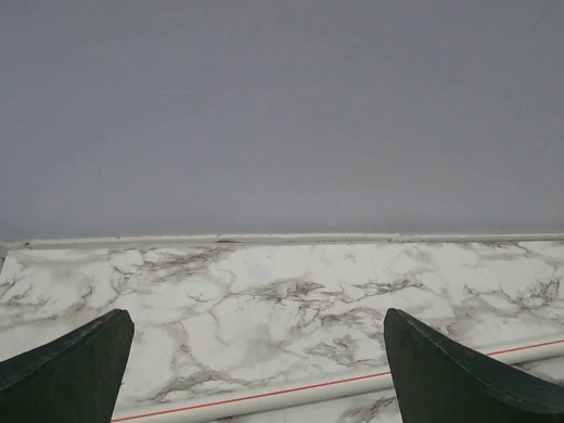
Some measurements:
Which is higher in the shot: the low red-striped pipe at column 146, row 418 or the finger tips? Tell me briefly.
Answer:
The finger tips are higher in the shot.
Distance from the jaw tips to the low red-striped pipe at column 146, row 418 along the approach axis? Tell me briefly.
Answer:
8.8 cm forward.
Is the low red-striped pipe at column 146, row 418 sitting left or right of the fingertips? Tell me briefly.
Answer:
Left for the low red-striped pipe at column 146, row 418.
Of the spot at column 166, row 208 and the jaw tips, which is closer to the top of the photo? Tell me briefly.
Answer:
The spot at column 166, row 208 is nearer the top of the photo than the jaw tips.
